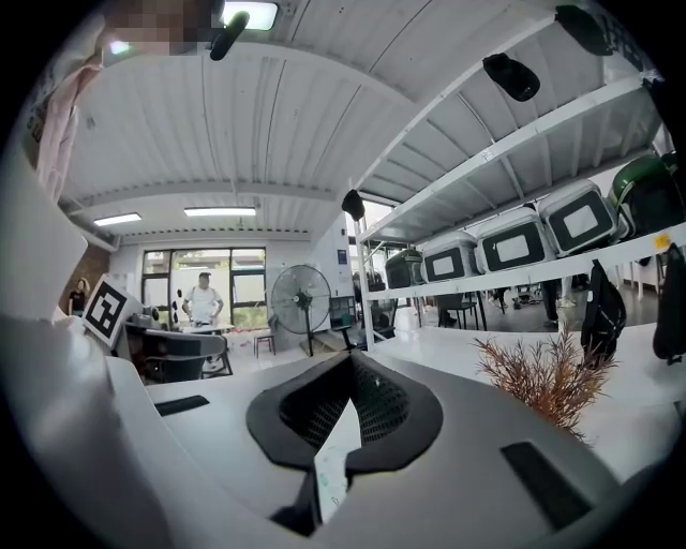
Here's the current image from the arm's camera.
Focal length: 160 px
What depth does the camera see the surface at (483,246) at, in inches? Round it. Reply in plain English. The camera sees the surface at (483,246) at a depth of 22 inches.
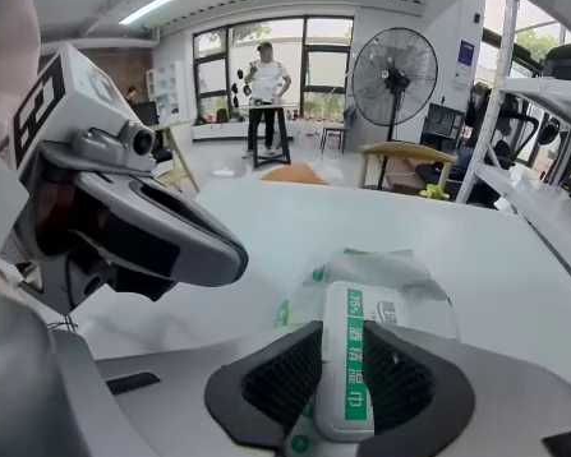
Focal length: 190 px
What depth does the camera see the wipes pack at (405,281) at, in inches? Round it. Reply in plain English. The camera sees the wipes pack at (405,281) at a depth of 5 inches.
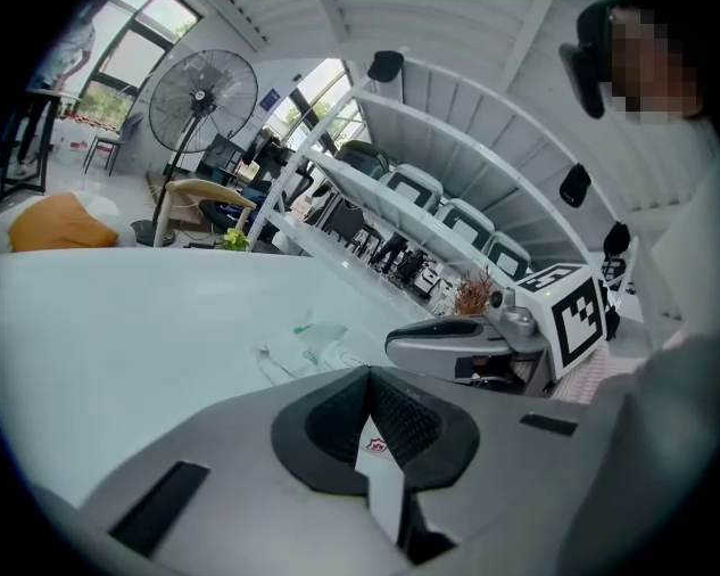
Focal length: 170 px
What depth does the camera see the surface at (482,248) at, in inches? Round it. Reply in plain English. The camera sees the surface at (482,248) at a depth of 27 inches.
